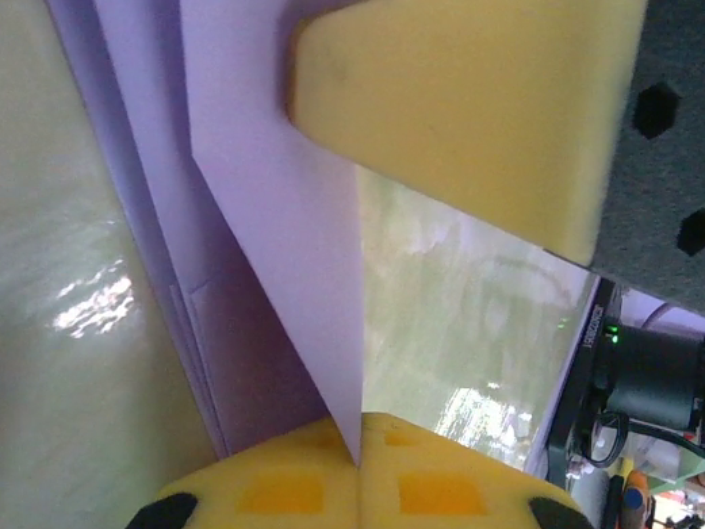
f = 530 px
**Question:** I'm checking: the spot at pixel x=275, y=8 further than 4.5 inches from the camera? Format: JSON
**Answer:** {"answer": false}

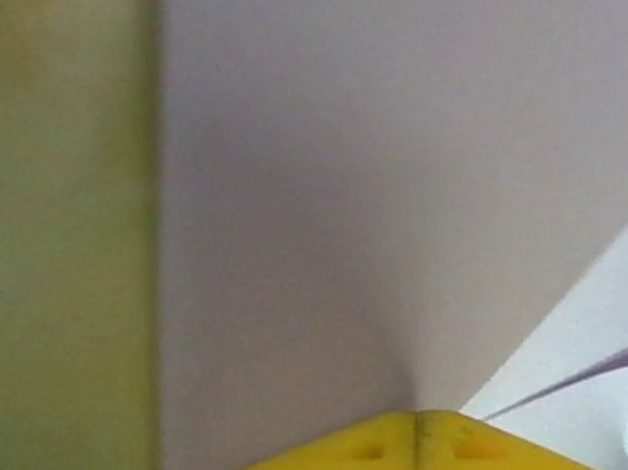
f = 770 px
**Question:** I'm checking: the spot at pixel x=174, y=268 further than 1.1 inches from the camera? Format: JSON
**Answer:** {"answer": true}

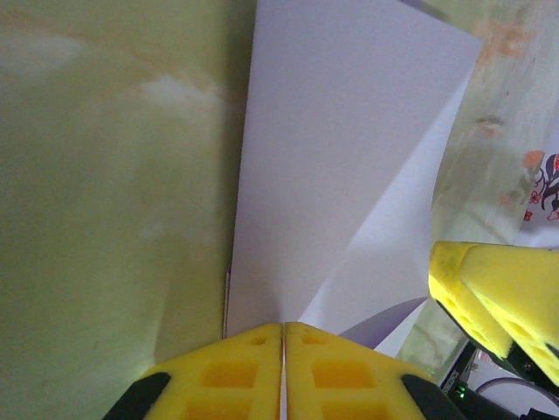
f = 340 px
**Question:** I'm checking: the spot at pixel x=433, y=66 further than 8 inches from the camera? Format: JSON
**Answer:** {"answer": false}

